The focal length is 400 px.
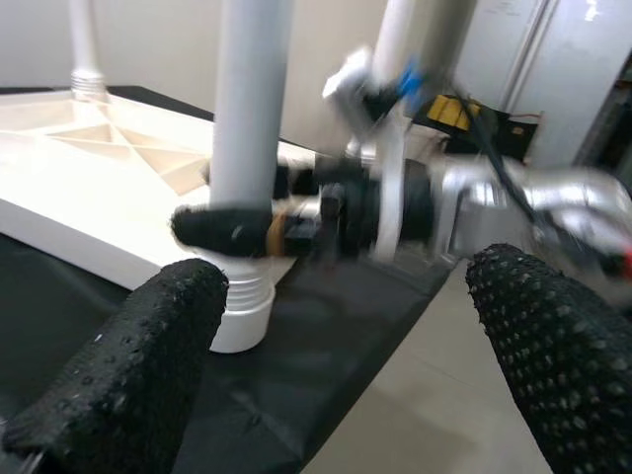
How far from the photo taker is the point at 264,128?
0.216 m

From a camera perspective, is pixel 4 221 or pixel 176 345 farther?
pixel 4 221

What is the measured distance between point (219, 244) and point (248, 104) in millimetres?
79

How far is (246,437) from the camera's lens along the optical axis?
0.718 feet

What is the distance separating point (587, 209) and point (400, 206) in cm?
9.9

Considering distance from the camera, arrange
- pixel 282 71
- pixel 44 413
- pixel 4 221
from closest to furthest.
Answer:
pixel 44 413
pixel 282 71
pixel 4 221

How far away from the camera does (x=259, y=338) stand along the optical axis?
277 millimetres

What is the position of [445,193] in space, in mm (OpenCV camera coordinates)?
(75, -25, 236)

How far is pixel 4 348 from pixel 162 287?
22.8cm

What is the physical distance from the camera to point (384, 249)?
249mm

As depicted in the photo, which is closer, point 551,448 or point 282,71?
point 551,448

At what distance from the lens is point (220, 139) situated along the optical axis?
219 millimetres

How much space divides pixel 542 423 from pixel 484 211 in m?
0.174

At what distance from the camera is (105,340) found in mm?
63

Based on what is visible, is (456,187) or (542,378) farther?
(456,187)

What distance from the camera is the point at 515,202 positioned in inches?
8.70

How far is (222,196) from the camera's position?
22.9 cm

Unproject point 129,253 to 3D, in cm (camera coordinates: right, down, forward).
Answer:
(-13.2, 1.2, 28.0)

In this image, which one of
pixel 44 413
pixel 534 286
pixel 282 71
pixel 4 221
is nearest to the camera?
pixel 44 413

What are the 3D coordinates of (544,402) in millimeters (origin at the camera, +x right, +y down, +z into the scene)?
(40, 29, 70)

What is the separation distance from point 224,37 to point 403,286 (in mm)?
276

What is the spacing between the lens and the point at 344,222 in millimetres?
238
